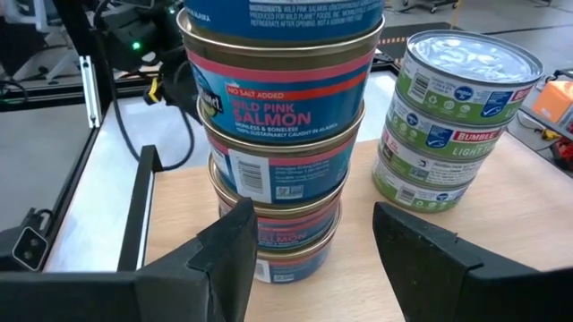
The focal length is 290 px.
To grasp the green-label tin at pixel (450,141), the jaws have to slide right.
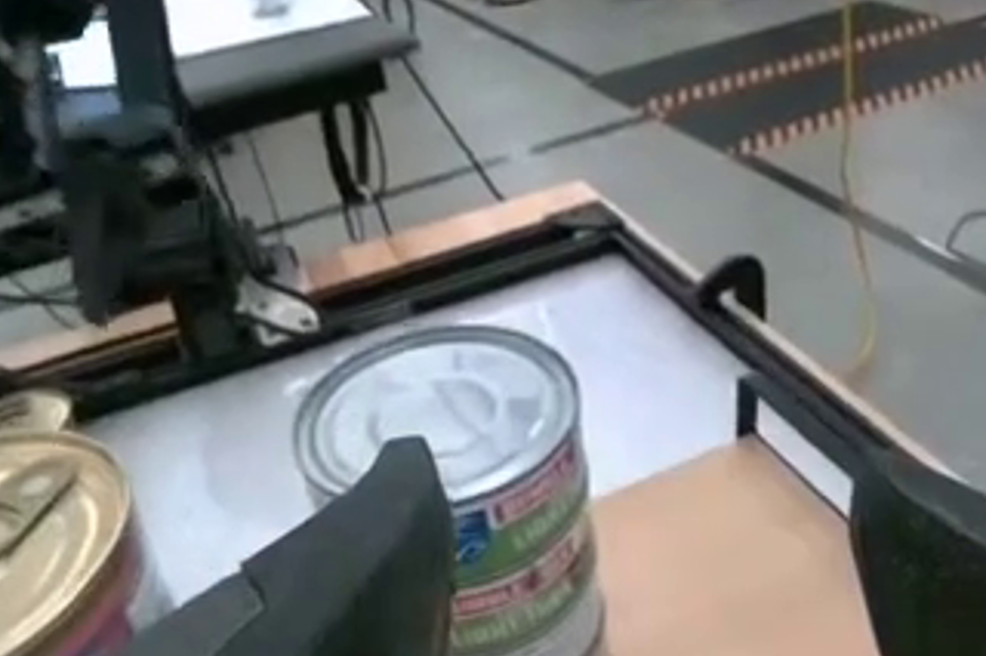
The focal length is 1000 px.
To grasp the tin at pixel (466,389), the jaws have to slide left.
